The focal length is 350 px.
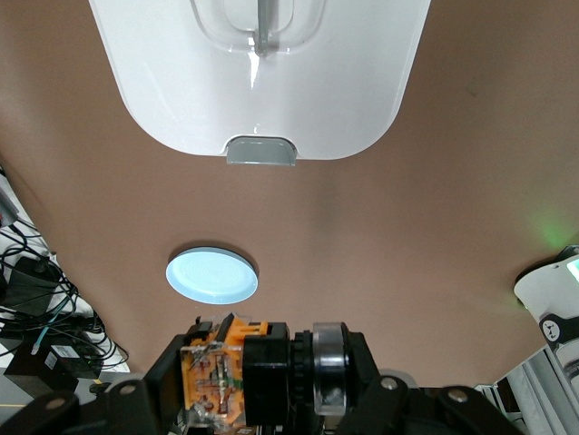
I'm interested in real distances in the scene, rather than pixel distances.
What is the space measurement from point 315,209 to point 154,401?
1.625ft

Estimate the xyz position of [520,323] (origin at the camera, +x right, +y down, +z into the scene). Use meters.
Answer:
(0.580, 0.267, 0.869)

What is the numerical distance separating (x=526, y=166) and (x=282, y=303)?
550 mm

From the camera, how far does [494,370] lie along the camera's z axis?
109.0cm

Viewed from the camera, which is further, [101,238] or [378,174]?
[101,238]

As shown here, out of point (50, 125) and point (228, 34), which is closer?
point (228, 34)

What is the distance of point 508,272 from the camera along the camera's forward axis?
717 millimetres

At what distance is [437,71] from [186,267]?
0.561 meters

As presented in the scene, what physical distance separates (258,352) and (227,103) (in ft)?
0.735

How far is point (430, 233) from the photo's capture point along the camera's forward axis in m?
0.634

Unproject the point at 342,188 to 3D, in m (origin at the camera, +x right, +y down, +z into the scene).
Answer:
(0.085, -0.046, 0.561)

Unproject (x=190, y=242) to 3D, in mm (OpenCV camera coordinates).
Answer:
(-189, 48, 668)

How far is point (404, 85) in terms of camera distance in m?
0.286

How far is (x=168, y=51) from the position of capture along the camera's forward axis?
0.875 feet

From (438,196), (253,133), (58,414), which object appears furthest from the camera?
(438,196)

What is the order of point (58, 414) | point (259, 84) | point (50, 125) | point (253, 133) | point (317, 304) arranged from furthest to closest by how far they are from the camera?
point (317, 304) > point (50, 125) > point (253, 133) > point (259, 84) > point (58, 414)

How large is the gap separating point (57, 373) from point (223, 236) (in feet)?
2.613

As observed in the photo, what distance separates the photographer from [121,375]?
115.0 centimetres

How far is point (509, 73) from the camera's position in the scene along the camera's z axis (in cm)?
42.4

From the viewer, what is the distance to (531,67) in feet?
1.376

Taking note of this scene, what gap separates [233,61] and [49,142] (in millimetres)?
387

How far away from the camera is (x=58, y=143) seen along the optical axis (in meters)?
0.509

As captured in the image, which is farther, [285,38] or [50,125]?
[50,125]
